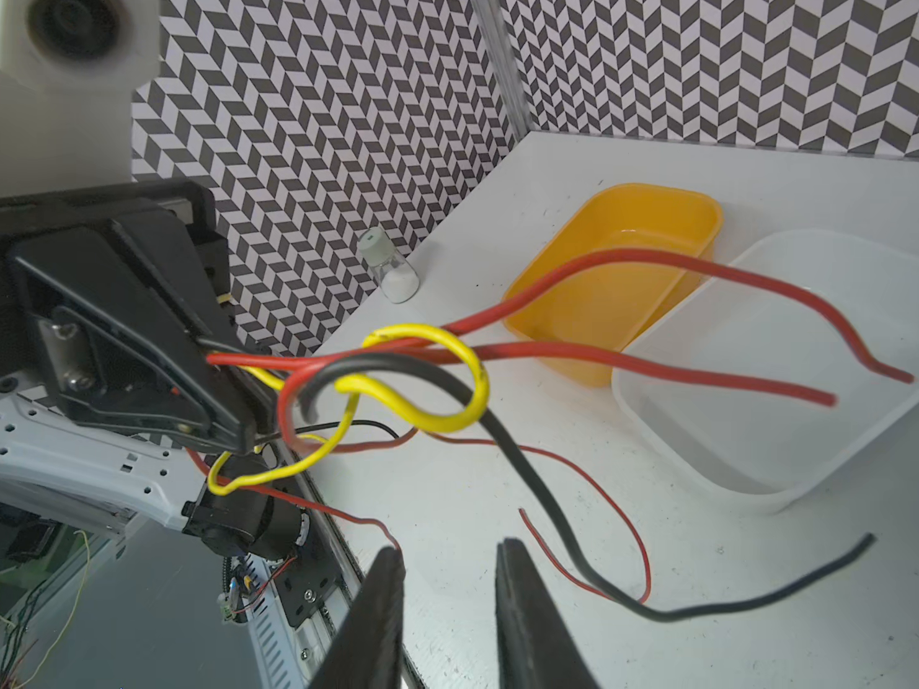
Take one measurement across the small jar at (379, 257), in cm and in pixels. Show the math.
Real size: about 13.4 cm
Opposite edges: (361, 234), (410, 296)
Size in pixels = sqrt((410 - 361)^2 + (296 - 234)^2) = 79 px
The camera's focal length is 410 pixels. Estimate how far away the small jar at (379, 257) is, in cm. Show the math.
Distance = focal length * real size / size in pixels = 410 * 13.4 / 79 = 69.5 cm
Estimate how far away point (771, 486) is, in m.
0.343
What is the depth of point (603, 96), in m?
0.700
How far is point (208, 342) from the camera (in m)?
0.122
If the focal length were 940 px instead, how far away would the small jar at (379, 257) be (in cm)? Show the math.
Distance = focal length * real size / size in pixels = 940 * 13.4 / 79 = 159.4 cm
